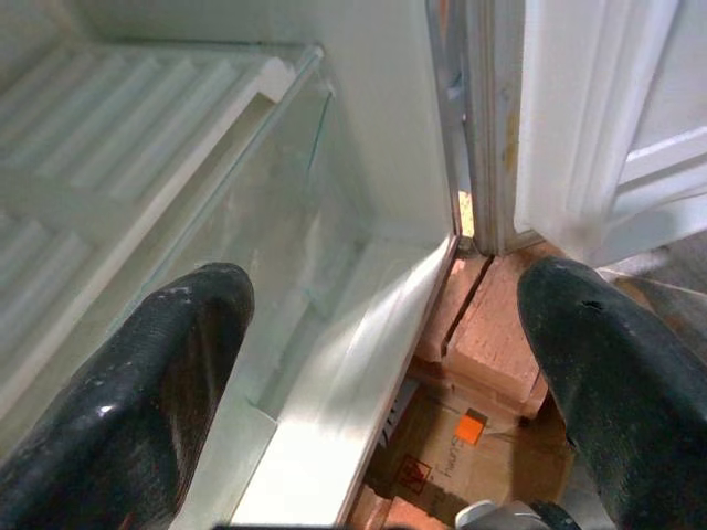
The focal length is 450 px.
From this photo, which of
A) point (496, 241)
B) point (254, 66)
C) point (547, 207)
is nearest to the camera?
point (254, 66)

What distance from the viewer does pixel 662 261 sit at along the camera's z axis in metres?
0.697

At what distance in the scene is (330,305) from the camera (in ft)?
1.491

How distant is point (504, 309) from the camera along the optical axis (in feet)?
1.591

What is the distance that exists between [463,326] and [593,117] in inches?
10.69

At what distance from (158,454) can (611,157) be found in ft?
0.982

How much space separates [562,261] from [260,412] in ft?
1.118

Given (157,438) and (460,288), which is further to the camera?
(460,288)

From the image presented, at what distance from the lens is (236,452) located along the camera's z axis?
36.3cm

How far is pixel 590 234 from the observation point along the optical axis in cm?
34.1

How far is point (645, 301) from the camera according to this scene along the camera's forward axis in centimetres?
67.1

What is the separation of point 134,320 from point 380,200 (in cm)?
41.0

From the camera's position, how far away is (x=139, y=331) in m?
0.065

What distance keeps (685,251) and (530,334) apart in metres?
0.782

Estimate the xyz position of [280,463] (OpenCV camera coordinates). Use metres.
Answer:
(-0.067, 0.171, 0.386)

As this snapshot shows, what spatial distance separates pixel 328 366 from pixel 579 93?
0.304 metres

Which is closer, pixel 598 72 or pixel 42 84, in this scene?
pixel 598 72

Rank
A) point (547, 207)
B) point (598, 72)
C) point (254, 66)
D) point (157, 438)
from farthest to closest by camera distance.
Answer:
point (547, 207)
point (254, 66)
point (598, 72)
point (157, 438)

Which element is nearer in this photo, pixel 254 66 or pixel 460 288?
pixel 254 66

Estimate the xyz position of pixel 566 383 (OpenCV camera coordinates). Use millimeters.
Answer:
(38, 21, 81)

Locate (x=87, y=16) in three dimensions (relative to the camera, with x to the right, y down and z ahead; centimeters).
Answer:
(-24.4, -22.9, 39.3)

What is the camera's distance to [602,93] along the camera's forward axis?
9.85 inches

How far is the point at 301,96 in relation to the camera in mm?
321
